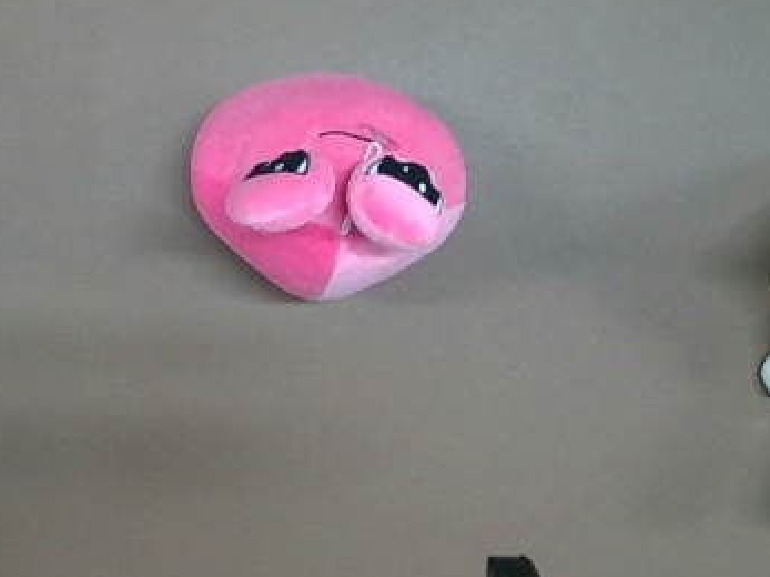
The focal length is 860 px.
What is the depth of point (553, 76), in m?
0.651
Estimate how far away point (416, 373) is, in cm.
66.7
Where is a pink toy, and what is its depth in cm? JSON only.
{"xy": [327, 178], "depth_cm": 47.2}
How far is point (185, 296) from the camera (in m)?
0.660
